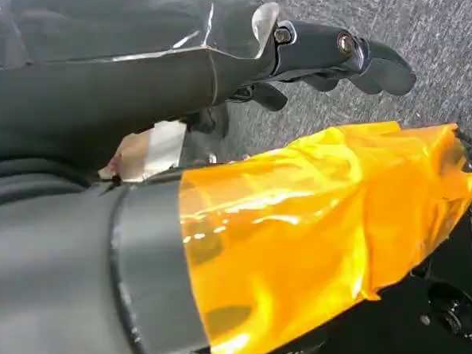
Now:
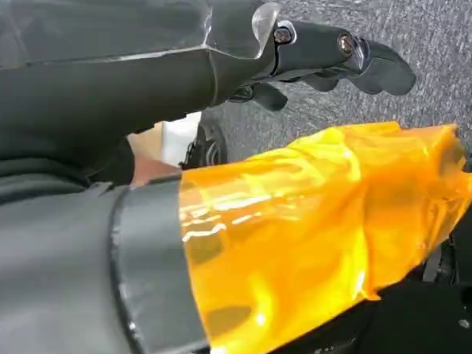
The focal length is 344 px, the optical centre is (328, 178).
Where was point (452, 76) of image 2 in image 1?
[468, 55]
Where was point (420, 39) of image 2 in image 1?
[444, 7]
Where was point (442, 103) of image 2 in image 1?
[452, 81]
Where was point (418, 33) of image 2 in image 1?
out of view
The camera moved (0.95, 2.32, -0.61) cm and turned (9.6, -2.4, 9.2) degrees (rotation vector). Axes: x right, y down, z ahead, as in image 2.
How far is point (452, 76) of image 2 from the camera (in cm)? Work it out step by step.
Match in image 1: (468, 55)
Lens distortion: small
Without the rotation = (468, 55) rotated by (-9.6, 2.4, -9.2) degrees = (461, 94)
Disparity in y = 94 - 76 = 18 px
Pixels from centre = 94 - 178 = -84 px
Depth = (focal length · move down - pixels from centre · move ahead) / disparity = (344 · 2.32 - (-84) · (-0.61)) / 18 = (798.08 - 51.24) / 18 = 746.84 / 18 = 41.5 cm
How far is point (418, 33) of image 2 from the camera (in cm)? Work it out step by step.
Match in image 1: out of view, so can't triangulate
Depth ≈ 43.8 cm
